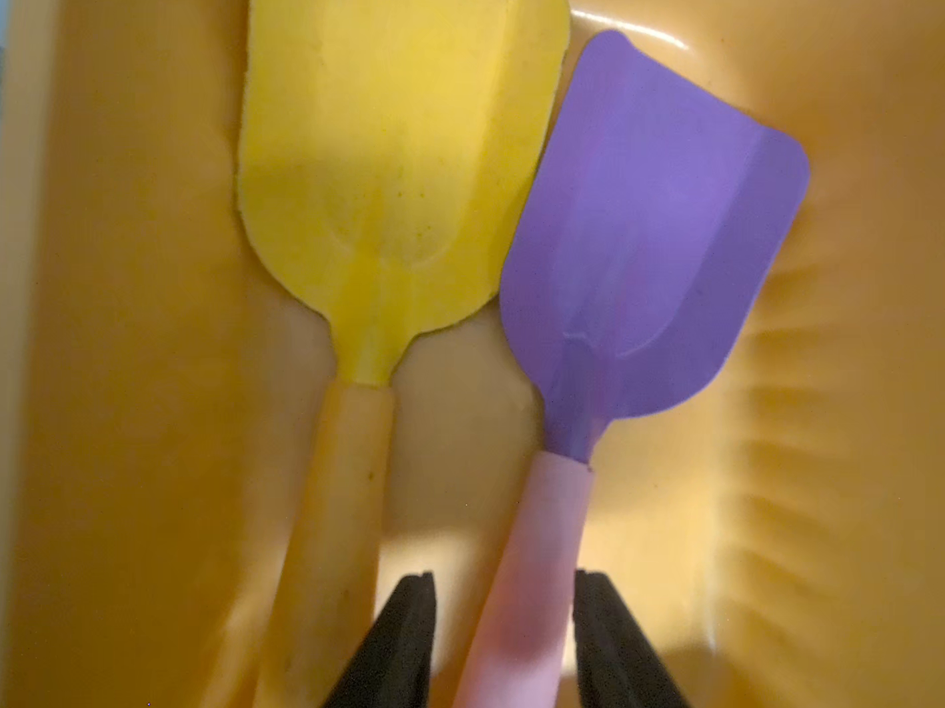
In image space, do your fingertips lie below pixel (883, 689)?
No
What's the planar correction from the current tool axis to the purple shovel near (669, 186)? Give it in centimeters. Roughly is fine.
5 to the right, then 7 up
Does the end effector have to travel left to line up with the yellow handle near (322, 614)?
Yes
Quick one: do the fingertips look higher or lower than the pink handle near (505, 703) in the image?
Higher
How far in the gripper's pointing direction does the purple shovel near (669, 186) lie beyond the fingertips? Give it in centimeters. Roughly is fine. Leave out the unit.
6
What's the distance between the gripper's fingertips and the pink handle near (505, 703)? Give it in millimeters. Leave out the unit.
31
